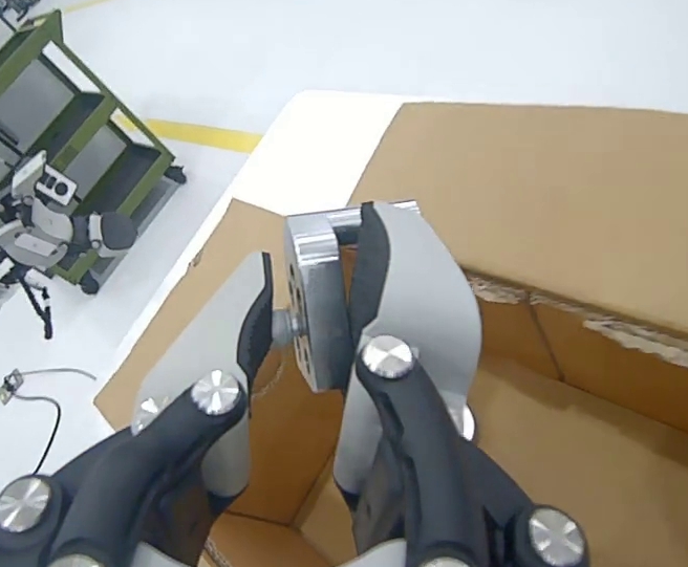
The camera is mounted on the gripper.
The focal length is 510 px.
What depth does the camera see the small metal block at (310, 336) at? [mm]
125 mm.
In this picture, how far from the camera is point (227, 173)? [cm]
193.2 cm.
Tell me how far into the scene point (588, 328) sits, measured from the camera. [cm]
28.2 cm.
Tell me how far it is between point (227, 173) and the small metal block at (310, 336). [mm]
1921 mm.
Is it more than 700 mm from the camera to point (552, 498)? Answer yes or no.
No.
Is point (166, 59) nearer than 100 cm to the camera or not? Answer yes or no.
No.
